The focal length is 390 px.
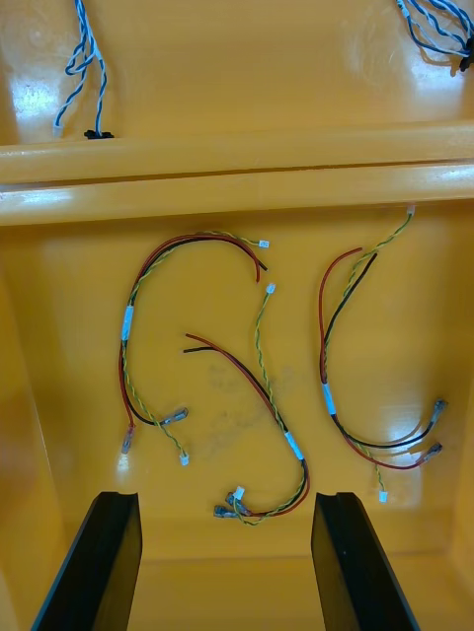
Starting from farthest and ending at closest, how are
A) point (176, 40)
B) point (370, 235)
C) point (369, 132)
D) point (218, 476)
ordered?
point (218, 476), point (370, 235), point (176, 40), point (369, 132)

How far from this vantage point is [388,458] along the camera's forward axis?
27.9cm

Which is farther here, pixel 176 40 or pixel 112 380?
pixel 112 380

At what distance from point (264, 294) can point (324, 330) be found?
46mm

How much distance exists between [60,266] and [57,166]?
0.089 meters

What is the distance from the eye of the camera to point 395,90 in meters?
0.209

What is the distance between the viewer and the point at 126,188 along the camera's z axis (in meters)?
0.164

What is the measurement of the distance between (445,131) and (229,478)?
0.813 feet

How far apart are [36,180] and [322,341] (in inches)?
7.13

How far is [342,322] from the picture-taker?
0.814 feet

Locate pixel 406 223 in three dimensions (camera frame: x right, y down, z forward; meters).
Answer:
(0.104, -0.054, 0.226)

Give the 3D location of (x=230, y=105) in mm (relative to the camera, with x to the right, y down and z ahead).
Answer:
(1, -115, 211)

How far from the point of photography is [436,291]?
9.54 inches

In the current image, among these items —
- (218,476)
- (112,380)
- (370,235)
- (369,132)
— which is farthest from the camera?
(218,476)

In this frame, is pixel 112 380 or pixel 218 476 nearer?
pixel 112 380

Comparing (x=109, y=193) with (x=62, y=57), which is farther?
(x=62, y=57)

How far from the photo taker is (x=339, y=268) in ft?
0.781

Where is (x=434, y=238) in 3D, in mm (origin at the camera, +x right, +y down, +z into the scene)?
(124, -46, 233)

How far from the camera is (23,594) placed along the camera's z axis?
0.248 m

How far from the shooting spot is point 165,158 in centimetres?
16.1

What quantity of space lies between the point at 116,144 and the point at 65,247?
0.313 ft

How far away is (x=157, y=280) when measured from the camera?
24.0 cm

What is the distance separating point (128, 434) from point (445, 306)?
22.6 cm
